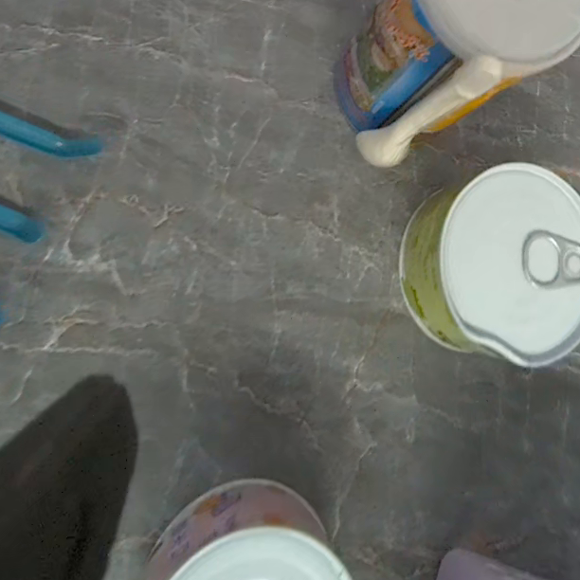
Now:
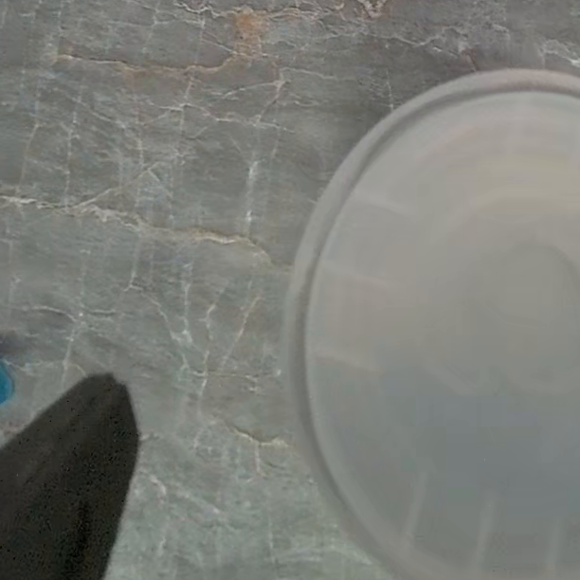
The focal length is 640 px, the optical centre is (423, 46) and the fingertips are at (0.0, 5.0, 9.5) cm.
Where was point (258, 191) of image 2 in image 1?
[270, 50]
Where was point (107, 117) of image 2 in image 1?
out of view
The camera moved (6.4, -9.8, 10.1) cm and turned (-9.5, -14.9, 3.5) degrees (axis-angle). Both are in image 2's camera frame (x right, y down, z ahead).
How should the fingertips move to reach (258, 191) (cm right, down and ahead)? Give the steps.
Same point in image 1: (270, 50)
Lens distortion: small
Corrected for the turn = (270, 50) rotated by (9.5, 14.9, -3.5) degrees = (436, -52)
Shift in y = -52 - 191 = -243 px
Pixels from centre = -52 - 46 = -98 px
Depth = (focal length * move down - pixels from centre * move ahead) / shift = (640 * (-9.8) - (-98) * 10.1) / (-243) = (-6272 - (-989.8)) / (-243) = -5282.2 / (-243) = 21.7 cm
Right of the camera ~ -5.6 cm
Down from the camera ~ 4.6 cm
Offset = (right, down, depth) - fingertips = (-5.6, 4.6, 21.7) - (0.0, 5.0, 9.5) = (-5.6, -0.4, 12.2) cm
Would closing now pinch that exact spot? no
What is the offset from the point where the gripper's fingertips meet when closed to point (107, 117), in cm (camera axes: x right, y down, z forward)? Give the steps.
Same point in image 1: out of view, so can't triangulate
Estimated depth ~ 22.6 cm
Right of the camera = (x - centre x) * depth / focal length = (107 - 423) * 22.6 / 640 = -11.2 cm
Down from the camera = (y - centre y) * depth / focal length = (117 - 46) * 22.6 / 640 = 2.5 cm
Offset = (right, down, depth) - fingertips = (-11.2, 2.5, 22.6) - (0.0, 5.0, 9.5) = (-11.2, -2.5, 13.1) cm
Would closing now pinch that exact spot? no
